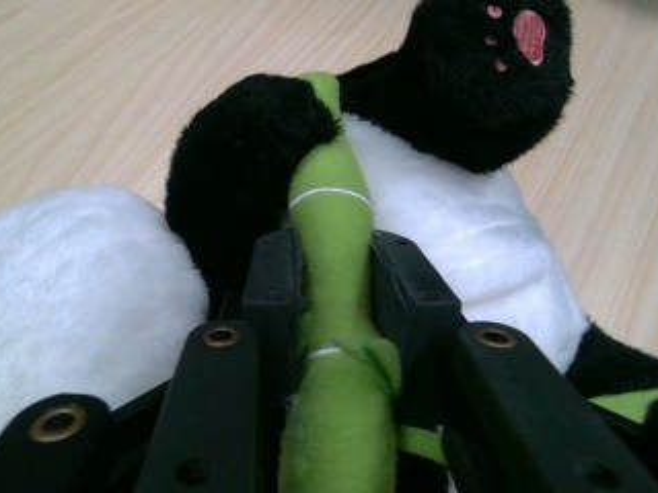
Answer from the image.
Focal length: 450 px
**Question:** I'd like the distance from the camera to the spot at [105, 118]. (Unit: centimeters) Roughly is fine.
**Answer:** ~25 cm.

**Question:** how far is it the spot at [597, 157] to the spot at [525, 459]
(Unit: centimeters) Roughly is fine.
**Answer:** ~27 cm.

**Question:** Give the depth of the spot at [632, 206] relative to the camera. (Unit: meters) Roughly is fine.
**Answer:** ~0.26 m.

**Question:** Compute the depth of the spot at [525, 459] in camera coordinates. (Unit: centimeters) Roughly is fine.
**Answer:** ~5 cm.

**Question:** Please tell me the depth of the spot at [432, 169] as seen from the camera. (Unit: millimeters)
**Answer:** ~123 mm.

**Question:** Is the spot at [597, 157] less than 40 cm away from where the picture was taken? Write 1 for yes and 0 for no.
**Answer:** 1

